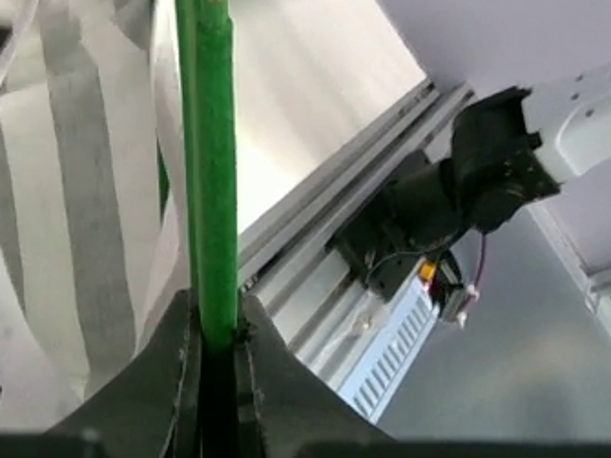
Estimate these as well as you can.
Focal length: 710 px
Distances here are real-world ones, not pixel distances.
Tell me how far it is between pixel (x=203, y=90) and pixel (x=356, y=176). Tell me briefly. That's roughly 516 millimetres.
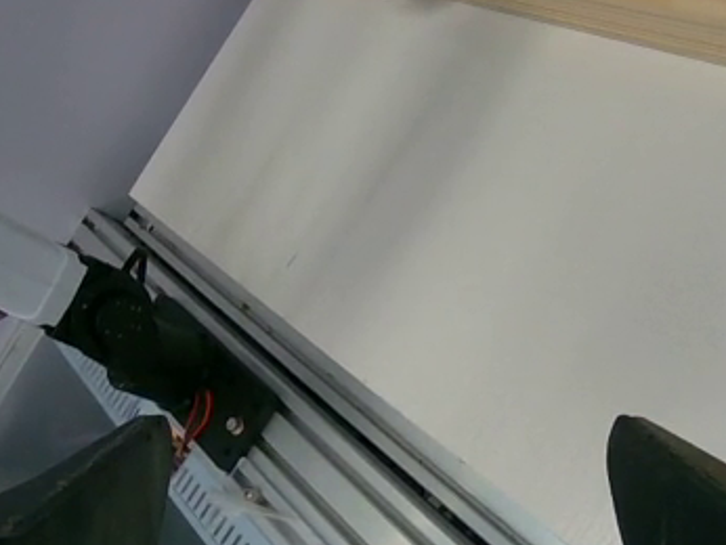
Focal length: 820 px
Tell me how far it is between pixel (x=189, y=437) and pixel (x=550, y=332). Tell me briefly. That's roughly 303 millimetres.
